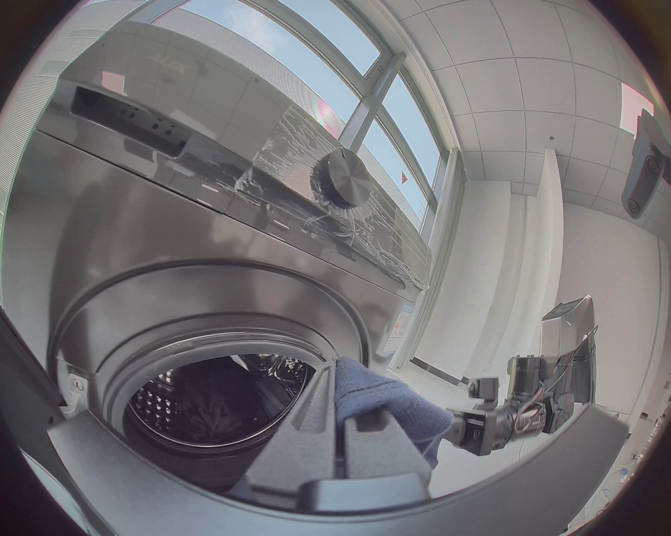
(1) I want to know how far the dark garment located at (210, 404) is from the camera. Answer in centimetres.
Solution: 26.9 cm
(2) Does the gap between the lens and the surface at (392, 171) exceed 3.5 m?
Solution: no
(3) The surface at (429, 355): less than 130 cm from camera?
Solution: no
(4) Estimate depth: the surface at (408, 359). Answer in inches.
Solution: 77.6 in
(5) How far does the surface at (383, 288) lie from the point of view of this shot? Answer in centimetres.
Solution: 25.5 cm
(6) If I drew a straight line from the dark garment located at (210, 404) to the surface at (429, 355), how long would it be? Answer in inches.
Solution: 97.4 in
